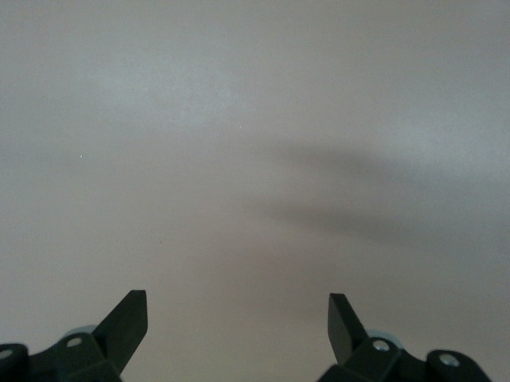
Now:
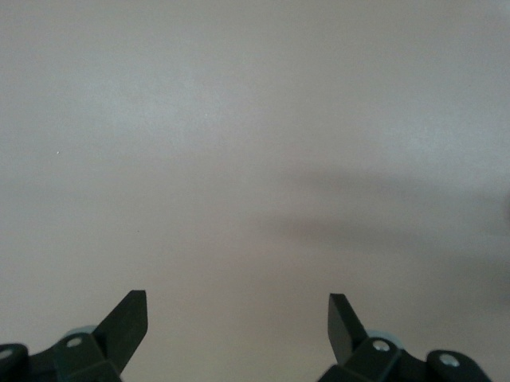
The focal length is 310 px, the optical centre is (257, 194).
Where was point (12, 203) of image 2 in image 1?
[32, 206]
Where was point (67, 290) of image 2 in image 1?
[85, 297]
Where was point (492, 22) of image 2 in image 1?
out of view
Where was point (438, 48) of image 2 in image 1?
[495, 72]
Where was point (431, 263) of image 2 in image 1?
[460, 294]
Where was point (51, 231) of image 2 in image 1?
[71, 237]
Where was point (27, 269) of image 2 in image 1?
[45, 273]
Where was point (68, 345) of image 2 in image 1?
on the gripper
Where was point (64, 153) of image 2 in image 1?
[88, 159]
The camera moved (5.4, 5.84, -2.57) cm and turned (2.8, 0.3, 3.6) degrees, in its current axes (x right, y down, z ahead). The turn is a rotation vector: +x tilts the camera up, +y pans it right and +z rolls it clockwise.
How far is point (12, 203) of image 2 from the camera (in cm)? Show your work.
In image 1: (32, 206)
Lens distortion: small
Without the rotation = (32, 206) rotated by (-2.8, -0.3, -3.6) degrees = (30, 236)
Parallax in y = 236 - 203 = 33 px
Pixels from centre = 236 - 194 = 42 px
Depth = (focal length * move down - pixels from centre * move ahead) / parallax = (310 * 5.84 - 42 * (-2.57)) / 33 = (1810.4 - (-107.94)) / 33 = 1918.34 / 33 = 58.1 cm
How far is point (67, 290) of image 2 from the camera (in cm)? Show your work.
In image 1: (85, 297)
Lens distortion: small
Without the rotation = (85, 297) rotated by (-2.8, -0.3, -3.6) degrees = (87, 325)
Parallax in y = 325 - 290 = 35 px
Pixels from centre = 325 - 194 = 131 px
Depth = (focal length * move down - pixels from centre * move ahead) / parallax = (310 * 5.84 - 131 * (-2.57)) / 35 = (1810.4 - (-336.67)) / 35 = 2147.07 / 35 = 61.3 cm
